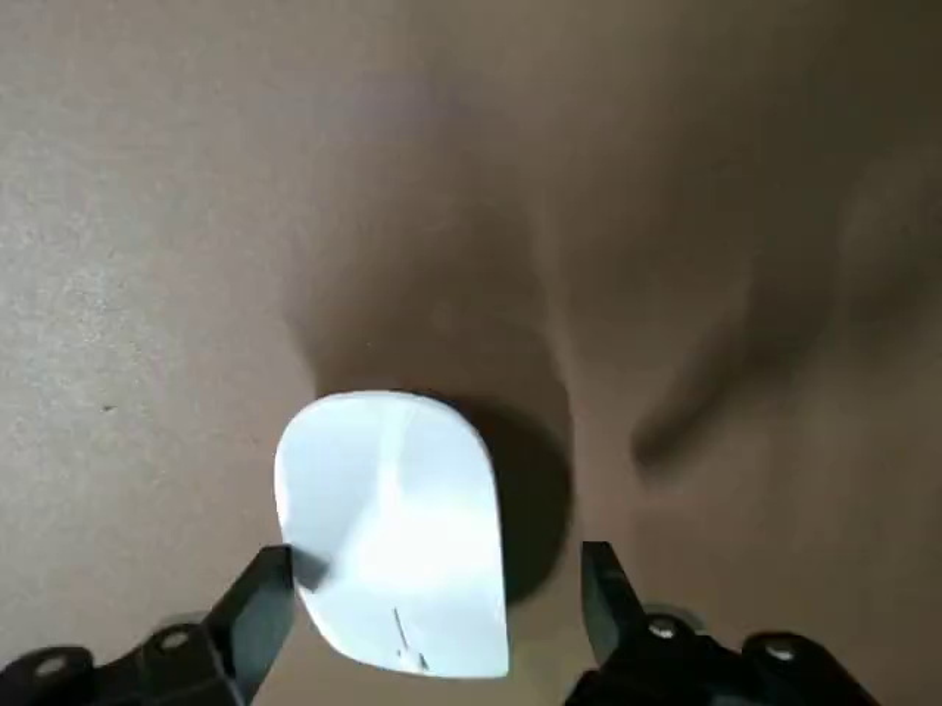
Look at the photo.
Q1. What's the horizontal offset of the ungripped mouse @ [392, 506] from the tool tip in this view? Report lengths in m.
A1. I'd say 0.011 m left.

